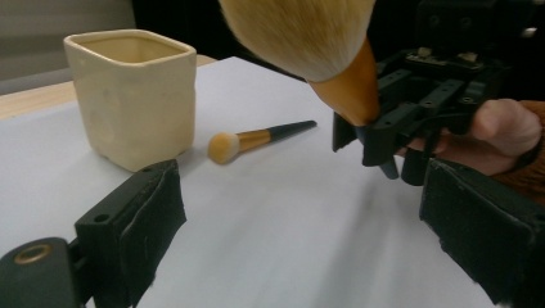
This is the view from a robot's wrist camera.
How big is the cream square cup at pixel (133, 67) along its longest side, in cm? 13.4
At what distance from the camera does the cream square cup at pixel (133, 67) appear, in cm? 19.9
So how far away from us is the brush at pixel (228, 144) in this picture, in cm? 29.3
